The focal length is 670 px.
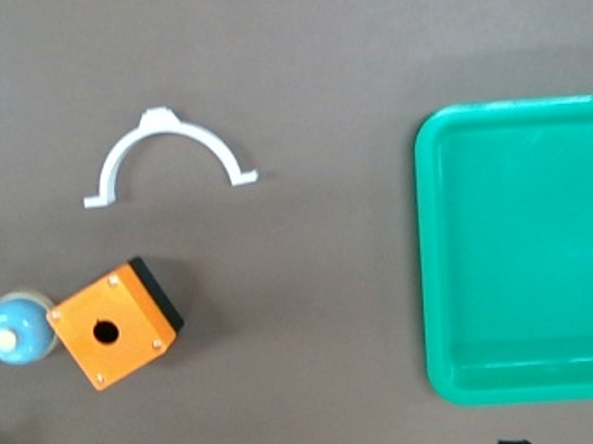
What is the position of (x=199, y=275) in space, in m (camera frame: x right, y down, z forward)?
(-0.086, 0.048, 0.611)

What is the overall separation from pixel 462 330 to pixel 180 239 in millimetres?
266

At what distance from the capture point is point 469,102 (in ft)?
1.835

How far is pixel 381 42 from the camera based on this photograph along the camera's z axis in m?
0.557

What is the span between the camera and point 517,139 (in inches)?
22.05

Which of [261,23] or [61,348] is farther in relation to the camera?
[61,348]

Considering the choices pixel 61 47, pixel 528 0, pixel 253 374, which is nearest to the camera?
pixel 528 0

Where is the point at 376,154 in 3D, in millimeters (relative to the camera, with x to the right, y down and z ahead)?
(69, -58, 575)

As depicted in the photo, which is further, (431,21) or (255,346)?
(255,346)

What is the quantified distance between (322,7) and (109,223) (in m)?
0.266

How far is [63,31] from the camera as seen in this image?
58.0 centimetres

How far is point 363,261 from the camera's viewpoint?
59.4 cm

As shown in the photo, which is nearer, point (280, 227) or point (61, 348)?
point (280, 227)

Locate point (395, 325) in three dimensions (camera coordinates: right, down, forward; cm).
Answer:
(9.0, 9.4, 60.3)

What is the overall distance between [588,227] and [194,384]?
384mm

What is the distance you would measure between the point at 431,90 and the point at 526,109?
8.1cm

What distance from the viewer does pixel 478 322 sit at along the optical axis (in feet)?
1.952

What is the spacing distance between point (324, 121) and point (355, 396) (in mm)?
254

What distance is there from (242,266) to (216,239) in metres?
0.034

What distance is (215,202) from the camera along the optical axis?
0.597 m

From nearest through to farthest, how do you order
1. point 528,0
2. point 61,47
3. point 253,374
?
point 528,0 < point 61,47 < point 253,374

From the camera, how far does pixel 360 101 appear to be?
0.568m

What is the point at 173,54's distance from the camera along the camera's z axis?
1.887ft
